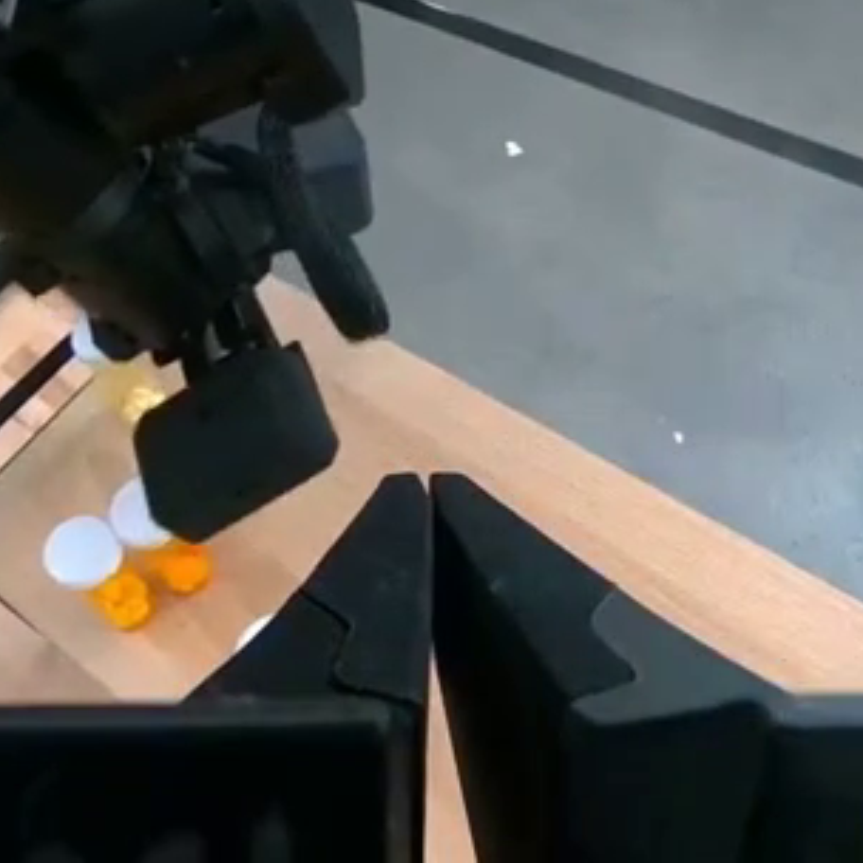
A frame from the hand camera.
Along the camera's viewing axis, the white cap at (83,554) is 328 millimetres out.
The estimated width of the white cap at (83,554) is 25 millimetres.
